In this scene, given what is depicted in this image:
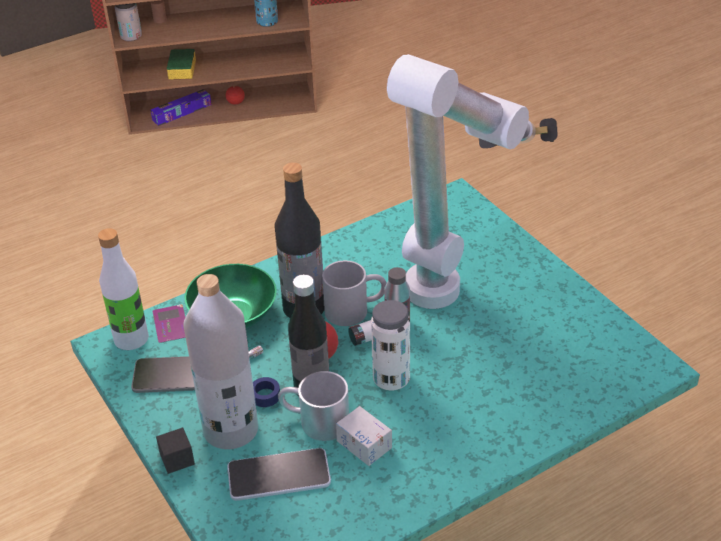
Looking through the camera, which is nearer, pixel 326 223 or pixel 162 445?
pixel 162 445

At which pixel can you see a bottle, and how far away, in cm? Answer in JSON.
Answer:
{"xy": [298, 241], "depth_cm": 183.5}

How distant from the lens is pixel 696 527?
7.660ft

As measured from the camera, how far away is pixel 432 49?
3.844m

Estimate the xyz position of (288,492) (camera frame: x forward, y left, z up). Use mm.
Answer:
(1670, 108, -332)

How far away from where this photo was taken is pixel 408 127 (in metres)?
1.731

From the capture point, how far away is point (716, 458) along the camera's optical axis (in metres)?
2.469

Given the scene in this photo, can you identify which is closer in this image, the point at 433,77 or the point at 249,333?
the point at 433,77

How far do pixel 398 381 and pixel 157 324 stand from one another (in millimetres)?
451

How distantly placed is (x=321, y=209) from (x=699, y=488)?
1.314m

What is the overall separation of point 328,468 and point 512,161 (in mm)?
1827

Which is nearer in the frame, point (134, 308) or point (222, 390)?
point (222, 390)

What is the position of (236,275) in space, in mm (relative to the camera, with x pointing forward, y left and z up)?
(2002, 223, -9)

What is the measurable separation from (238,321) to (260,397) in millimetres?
230

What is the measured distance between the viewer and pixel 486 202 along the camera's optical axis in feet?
7.197

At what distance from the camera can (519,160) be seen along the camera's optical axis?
3340 millimetres

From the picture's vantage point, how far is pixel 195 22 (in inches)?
134.42

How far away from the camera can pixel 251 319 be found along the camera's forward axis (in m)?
1.886
